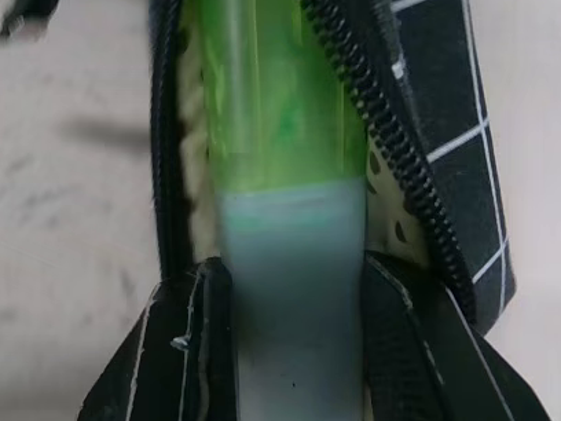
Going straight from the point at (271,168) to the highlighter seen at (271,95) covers 11 mm.
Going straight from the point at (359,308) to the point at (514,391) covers 31 mm.
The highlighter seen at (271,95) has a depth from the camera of 81 mm.
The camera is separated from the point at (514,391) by 66 mm.
